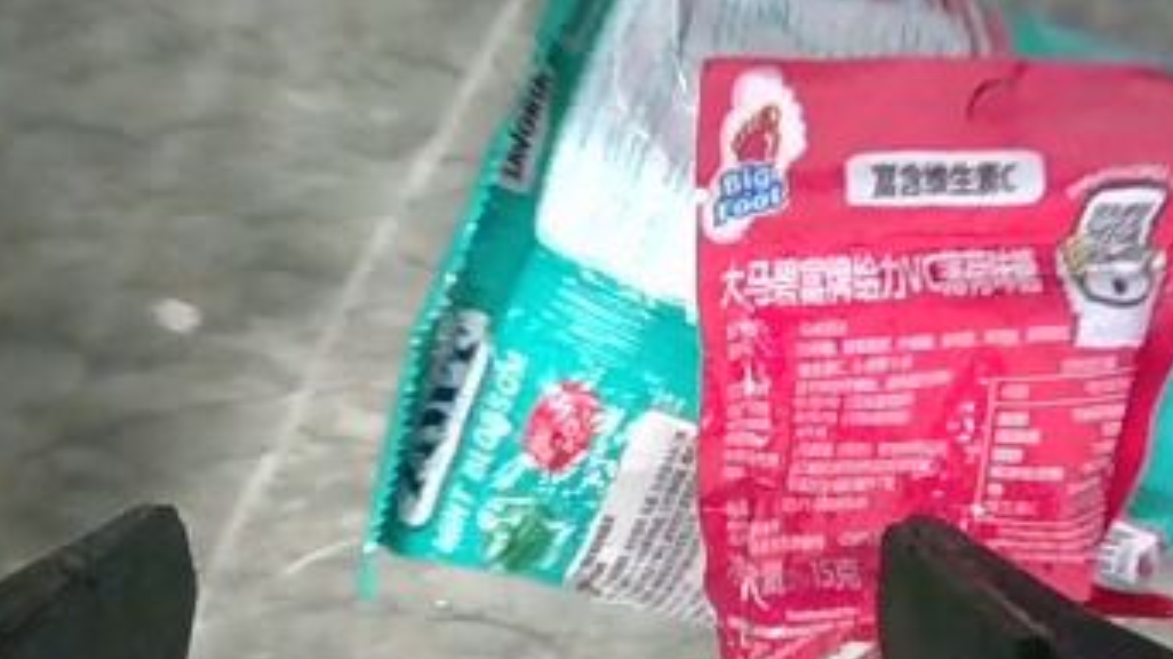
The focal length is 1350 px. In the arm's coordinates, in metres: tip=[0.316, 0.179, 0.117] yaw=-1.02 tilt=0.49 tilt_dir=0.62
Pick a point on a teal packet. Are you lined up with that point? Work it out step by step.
Teal packet: pixel (567, 327)
Going straight down, the gripper lands at: (586, 305)
Error right in the image ≈ -0.003 m
Error up in the image ≈ -0.004 m
Image right, in the arm's axes = (cos(yaw), sin(yaw)) = (cos(-1.02), sin(-1.02)) = (0.523, -0.852)
Image up, in the arm's axes = (-sin(yaw), cos(yaw)) = (0.852, 0.523)
Move = error right × image right + error up × image up = -0.003 × (0.523, -0.852) + (-0.004) × (0.852, 0.523) = (-0.005, 0.000) m
Goal = tip + move = (0.316, 0.179) + (-0.005, 0.000) = (0.311, 0.179) m
Distance to move = √((-0.005)² + 0.000²) = 0.005 m
Lined up (within 0.02 m)? 0.005 < 0.02, so yes
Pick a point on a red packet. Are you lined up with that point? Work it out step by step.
Red packet: pixel (924, 327)
Going straight down, the gripper lands at: (586, 305)
Error right in the image ≈ 0.052 m
Error up in the image ≈ 0.002 m
Image right, in the arm's axes = (cos(yaw), sin(yaw)) = (cos(-1.02), sin(-1.02)) = (0.523, -0.852)
Image up, in the arm's axes = (-sin(yaw), cos(yaw)) = (0.852, 0.523)
Move = error right × image right + error up × image up = 0.052 × (0.523, -0.852) + 0.002 × (0.852, 0.523) = (0.029, -0.043) m
Goal = tip + move = (0.316, 0.179) + (0.029, -0.043) = (0.345, 0.136) m
Distance to move = √(0.029² + (-0.043)²) = 0.052 m
Lined up (within 0.02 m)? 0.052 ≥ 0.02, so no
